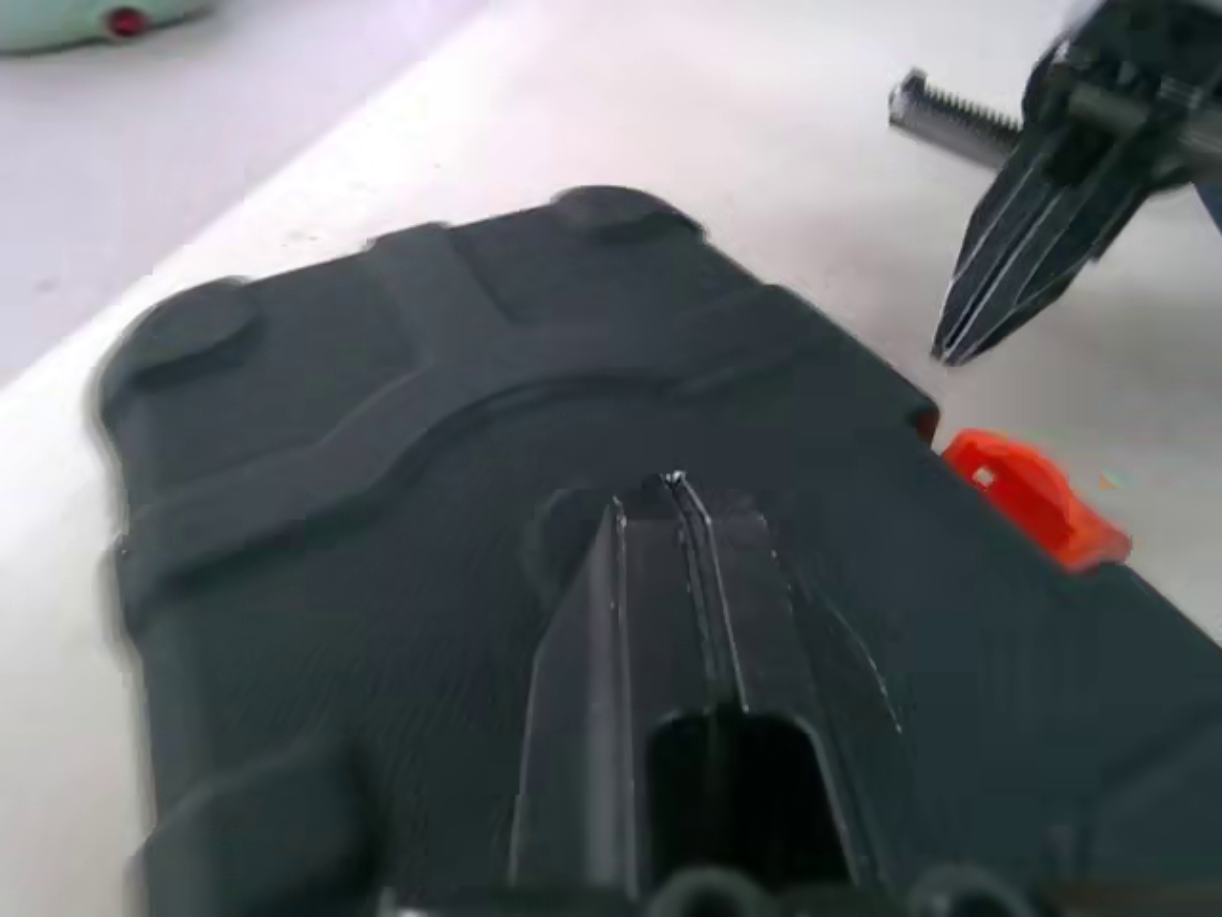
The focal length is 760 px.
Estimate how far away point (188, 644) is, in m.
0.12
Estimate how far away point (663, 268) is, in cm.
18.1
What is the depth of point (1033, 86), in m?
0.19
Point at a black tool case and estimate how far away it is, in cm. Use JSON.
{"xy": [464, 409], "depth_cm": 15.0}
